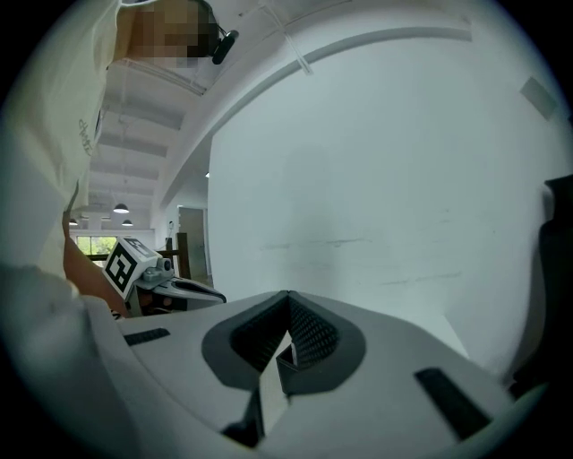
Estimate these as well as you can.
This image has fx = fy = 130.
### Estimate depth: pixel (x=215, y=263).
0.944 metres

### Say the depth of pixel (x=371, y=294).
0.387 metres

### Which has the larger depth value, pixel (x=172, y=190) or pixel (x=289, y=140)?
pixel (x=172, y=190)

### Compute the depth of pixel (x=246, y=179) in camera coordinates.
0.740 metres

